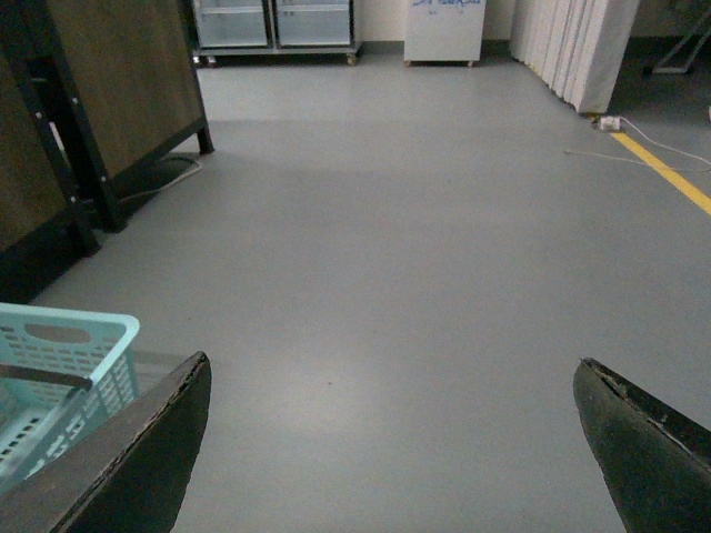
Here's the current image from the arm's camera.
Input: Check if the point at 607,465 is closer to camera than the point at 91,453.
Output: Nope.
Input: What is the Euclidean distance between the point at 292,493 and the point at 610,400?
Output: 62.6 cm.
Input: What distance is the point at 141,434 from the camera at?
Output: 7.2 cm.
Input: So how far is the point at 607,465 from the point at 141,434?
Output: 8.8 cm.
Input: I'd like to know the distance between the point at 399,504 and the point at 86,502.
Output: 62.7 cm.
Input: Please tell me whether the point at 610,400 or the point at 292,493 is farther from the camera.
Output: The point at 292,493.
Input: What's the distance to the point at 399,504 from the camera position?
Output: 60.8 cm.
